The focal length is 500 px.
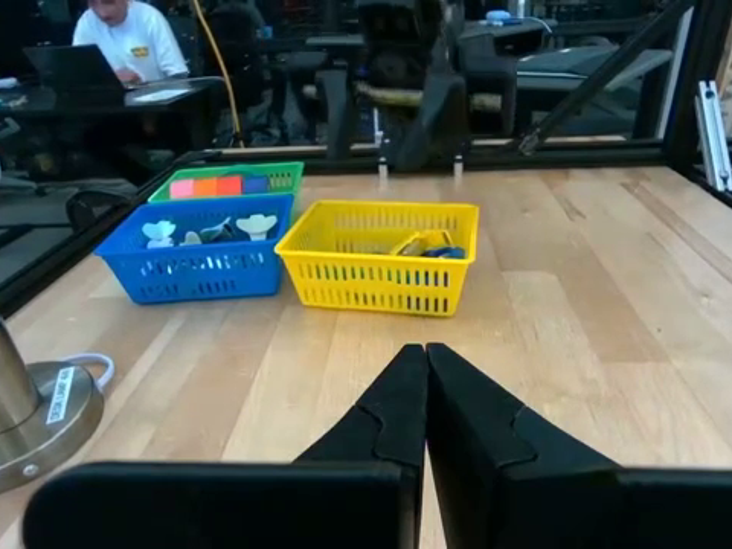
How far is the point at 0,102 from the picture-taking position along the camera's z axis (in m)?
2.193

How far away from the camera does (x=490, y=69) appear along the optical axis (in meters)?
0.360

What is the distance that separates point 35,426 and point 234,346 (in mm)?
130

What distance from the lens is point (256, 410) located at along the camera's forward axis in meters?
0.305

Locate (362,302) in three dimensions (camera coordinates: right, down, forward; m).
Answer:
(-0.003, 0.022, 0.389)

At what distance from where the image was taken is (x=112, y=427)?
0.299 m

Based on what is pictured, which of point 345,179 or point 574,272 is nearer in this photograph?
point 574,272

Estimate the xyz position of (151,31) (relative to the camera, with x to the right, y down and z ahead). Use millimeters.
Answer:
(-920, -1045, 2133)

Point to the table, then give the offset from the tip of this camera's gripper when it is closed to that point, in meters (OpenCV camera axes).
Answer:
[584,321], offset (0.152, 0.015, 0.257)

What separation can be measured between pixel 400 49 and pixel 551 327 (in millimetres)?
238

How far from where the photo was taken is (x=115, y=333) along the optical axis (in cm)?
39.3

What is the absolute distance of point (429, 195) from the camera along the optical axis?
62.8cm

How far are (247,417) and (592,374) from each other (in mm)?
220

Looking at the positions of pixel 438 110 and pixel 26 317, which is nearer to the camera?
pixel 438 110

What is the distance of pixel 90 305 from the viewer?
435 millimetres

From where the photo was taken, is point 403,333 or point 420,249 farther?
point 420,249

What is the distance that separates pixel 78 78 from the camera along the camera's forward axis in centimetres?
210.9

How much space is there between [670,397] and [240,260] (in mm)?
320
